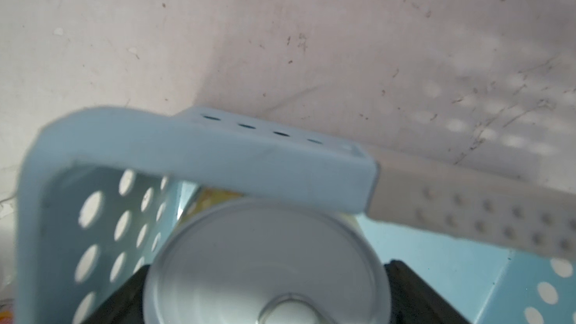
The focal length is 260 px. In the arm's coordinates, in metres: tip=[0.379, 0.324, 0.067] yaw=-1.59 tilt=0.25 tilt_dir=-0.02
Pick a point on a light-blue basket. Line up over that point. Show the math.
Light-blue basket: pixel (564, 313)
Going straight down, the gripper lands at: (271, 277)
Error right in the image ~ 0.139 m
Error up in the image ~ -0.036 m
Image right, in the arm's axes = (cos(yaw), sin(yaw)) = (cos(-1.59), sin(-1.59)) = (-0.019, -1.000)
Image up, in the arm's axes = (-sin(yaw), cos(yaw)) = (1.000, -0.019)
Move = error right * image right + error up * image up = 0.139 * (-0.019, -1.000) + (-0.036) * (1.000, -0.019) = (-0.039, -0.138) m
New position = tip + move = (0.379, 0.324) + (-0.039, -0.138) = (0.340, 0.186) m
Length of the move = sqrt((-0.039)**2 + (-0.138)**2) = 0.143 m
Lined up before moving (within 0.02 m)? 0.143 >= 0.02, so no
